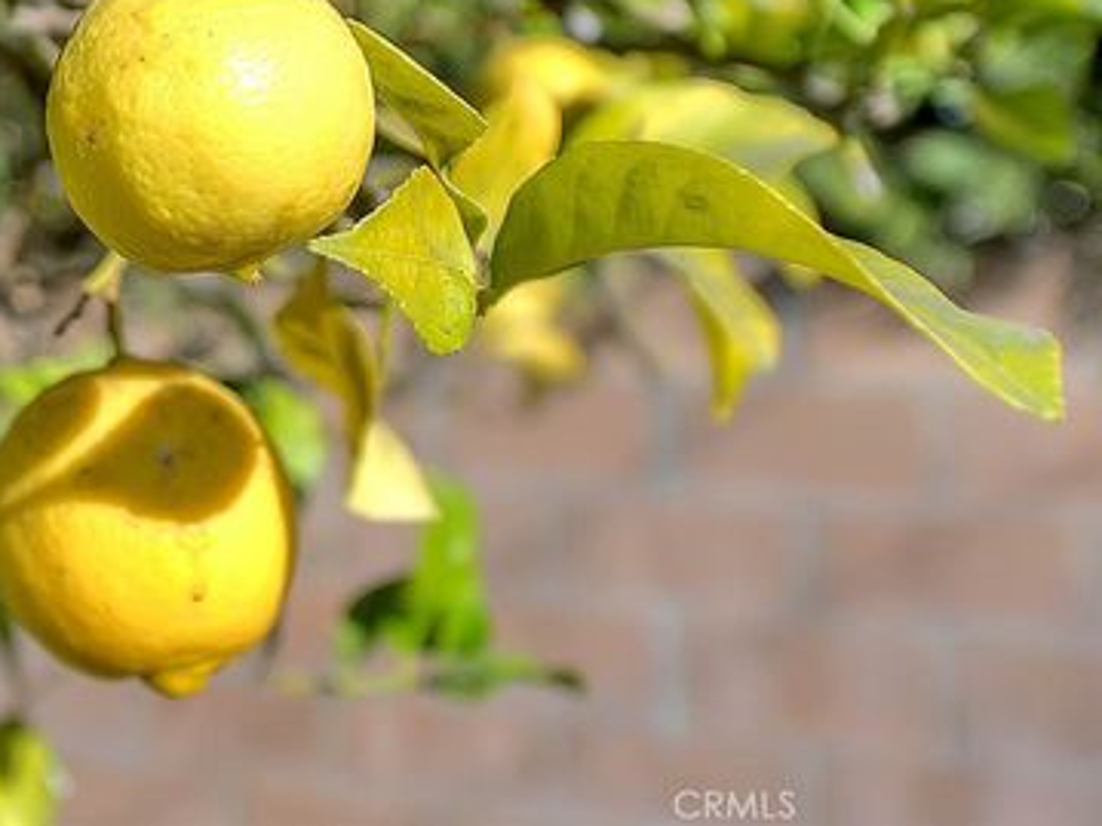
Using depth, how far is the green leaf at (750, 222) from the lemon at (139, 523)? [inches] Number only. 7.6
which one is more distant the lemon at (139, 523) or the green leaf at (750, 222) lemon
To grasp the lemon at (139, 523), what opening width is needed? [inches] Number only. 2.8
